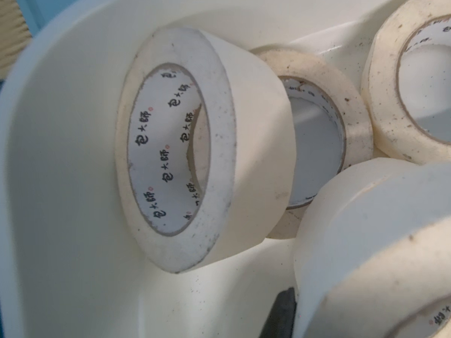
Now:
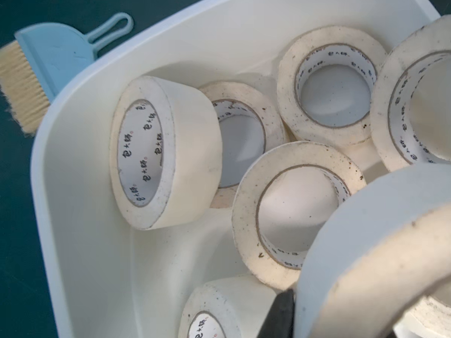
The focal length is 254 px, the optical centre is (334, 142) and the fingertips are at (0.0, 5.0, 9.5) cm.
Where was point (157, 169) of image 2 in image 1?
[182, 164]
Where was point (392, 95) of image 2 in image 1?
out of view
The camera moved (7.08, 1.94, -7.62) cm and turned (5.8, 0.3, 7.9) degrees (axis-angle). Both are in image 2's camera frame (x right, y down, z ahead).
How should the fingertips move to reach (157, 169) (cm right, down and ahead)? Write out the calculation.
In image 1: (182, 164)
Lens distortion: small
Corrected for the turn = (182, 164) rotated by (-5.8, -0.3, -7.9) degrees = (184, 212)
Parallax in y = 212 - 169 = 43 px
Pixels from centre = 212 - 142 = 70 px
Depth = (focal length × move down - pixels from centre × move ahead) / parallax = (254 × 1.94 - 70 × (-7.62)) / 43 = (492.76 - (-533.4)) / 43 = 1026.16 / 43 = 23.9 cm
Right of the camera ≈ -16.6 cm
Down from the camera ≈ 2.4 cm
From the fingertips = (right, down, depth) - fingertips = (-16.6, 2.4, 23.9) - (0.0, 5.0, 9.5) = (-16.6, -2.6, 14.4) cm
Between the fingers? no
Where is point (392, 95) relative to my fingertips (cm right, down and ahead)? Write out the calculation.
In image 1: out of view, so can't triangulate
Depth by eye ≈ 19.5 cm
Right of the camera ≈ 4.5 cm
Down from the camera ≈ -3.4 cm
From the fingertips = (right, down, depth) - fingertips = (4.5, -3.4, 19.5) - (0.0, 5.0, 9.5) = (4.5, -8.4, 10.0) cm
Between the fingers? no
